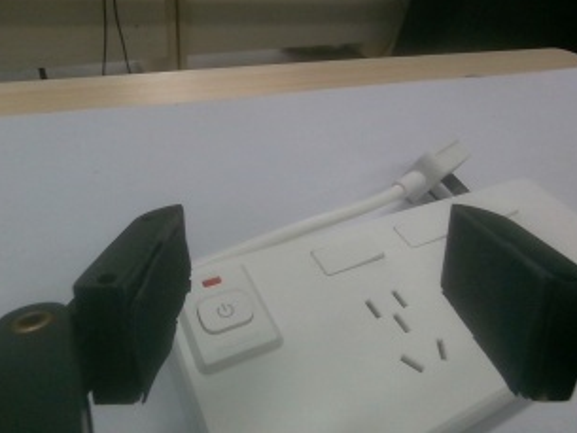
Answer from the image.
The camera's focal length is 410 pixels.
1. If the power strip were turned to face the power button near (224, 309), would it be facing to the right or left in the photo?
Left
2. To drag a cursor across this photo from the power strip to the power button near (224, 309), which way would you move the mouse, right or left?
Left
